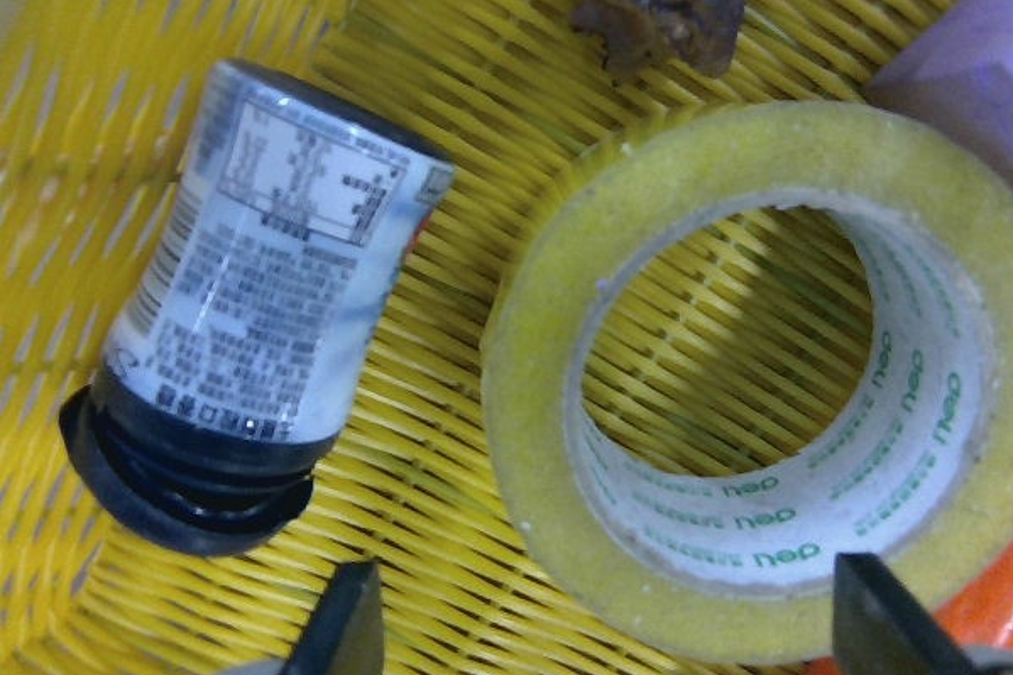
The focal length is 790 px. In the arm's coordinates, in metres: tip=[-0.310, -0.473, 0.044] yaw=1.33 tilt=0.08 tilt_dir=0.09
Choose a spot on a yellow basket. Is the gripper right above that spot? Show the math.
Yellow basket: pixel (423, 2)
Going straight down, the gripper lands at: (601, 571)
Error right in the picture ~ -0.036 m
Error up in the picture ~ 0.120 m
Picture right, in the arm's axes = (cos(yaw), sin(yaw)) = (cos(1.33), sin(1.33)) = (0.238, 0.971)
Picture up, in the arm's axes = (-sin(yaw), cos(yaw)) = (-0.971, 0.238)
Move = error right * picture right + error up * picture up = -0.036 * (0.238, 0.971) + 0.120 * (-0.971, 0.238) = (-0.125, -0.006) m
Target = tip + move = (-0.310, -0.473) + (-0.125, -0.006) = (-0.435, -0.479) m
Length of the move = sqrt((-0.125)**2 + (-0.006)**2) = 0.125 m
Lined up (within 0.02 m)? 0.125 >= 0.02, so no
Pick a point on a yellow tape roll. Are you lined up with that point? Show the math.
Yellow tape roll: pixel (925, 472)
Going straight down, the gripper lands at: (601, 571)
Error right in the picture ~ 0.071 m
Error up in the picture ~ 0.015 m
Picture right, in the arm's axes = (cos(yaw), sin(yaw)) = (cos(1.33), sin(1.33)) = (0.238, 0.971)
Picture up, in the arm's axes = (-sin(yaw), cos(yaw)) = (-0.971, 0.238)
Move = error right * picture right + error up * picture up = 0.071 * (0.238, 0.971) + 0.015 * (-0.971, 0.238) = (0.002, 0.073) m
Target = tip + move = (-0.310, -0.473) + (0.002, 0.073) = (-0.308, -0.400) m
Length of the move = sqrt(0.002**2 + 0.073**2) = 0.073 m
Lined up (within 0.02 m)? 0.073 >= 0.02, so no
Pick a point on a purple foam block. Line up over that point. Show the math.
Purple foam block: pixel (993, 75)
Going straight down, the gripper lands at: (601, 571)
Error right in the picture ~ 0.071 m
Error up in the picture ~ 0.098 m
Picture right, in the arm's axes = (cos(yaw), sin(yaw)) = (cos(1.33), sin(1.33)) = (0.238, 0.971)
Picture up, in the arm's axes = (-sin(yaw), cos(yaw)) = (-0.971, 0.238)
Move = error right * picture right + error up * picture up = 0.071 * (0.238, 0.971) + 0.098 * (-0.971, 0.238) = (-0.078, 0.092) m
Target = tip + move = (-0.310, -0.473) + (-0.078, 0.092) = (-0.388, -0.381) m
Length of the move = sqrt((-0.078)**2 + 0.092**2) = 0.121 m
Lined up before moving (within 0.02 m)? 0.121 >= 0.02, so no
